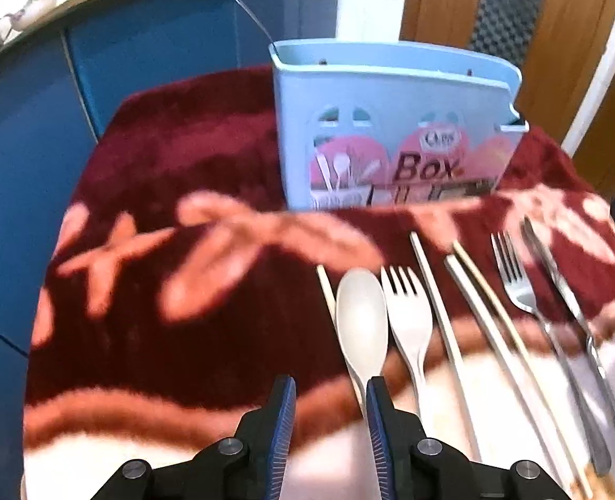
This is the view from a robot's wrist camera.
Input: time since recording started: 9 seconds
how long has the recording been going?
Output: it's been going for 9 seconds.
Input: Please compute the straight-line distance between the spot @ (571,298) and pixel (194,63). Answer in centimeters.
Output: About 82.4 cm
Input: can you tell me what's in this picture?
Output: a gripper is reaching over a patterned blanket with a spoon, forks and chopsticks laid out in front of a light blue plastic holder.
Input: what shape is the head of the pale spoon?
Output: a rounded oval
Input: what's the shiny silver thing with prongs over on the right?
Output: it's a metal fork.
